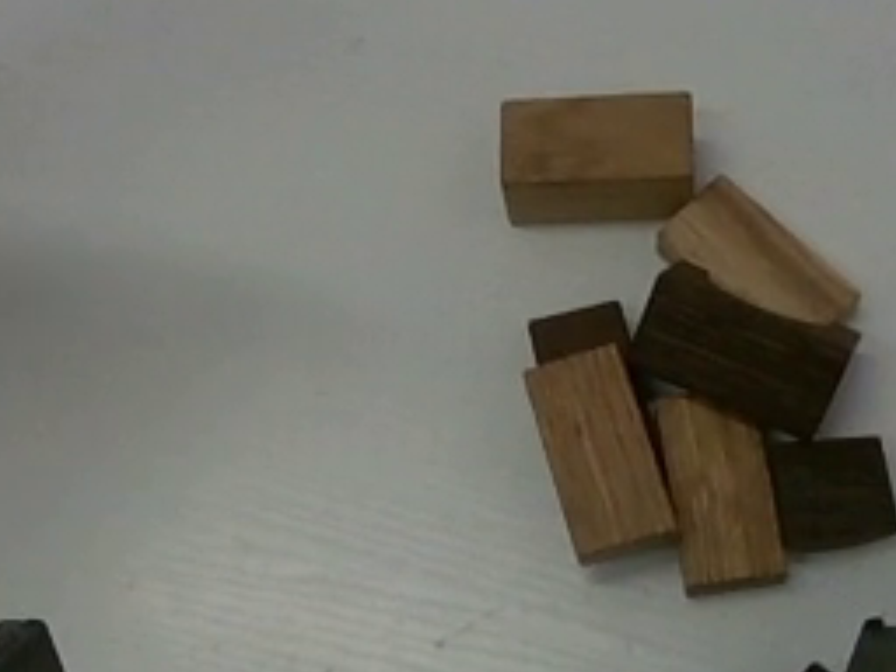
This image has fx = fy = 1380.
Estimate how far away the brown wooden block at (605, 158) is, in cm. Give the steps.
Actual size ≈ 5.8 cm
Edge pixels: (501, 163), (690, 155)
Size in pixels = √((690 - 501)² + (163 - 155)²) = 189 px
Depth = focal length · actual size / size in pixels = 1380 · 5.8 / 189 = 42.3 cm
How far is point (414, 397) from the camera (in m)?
0.440
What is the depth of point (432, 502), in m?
0.430
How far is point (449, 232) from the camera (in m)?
0.454
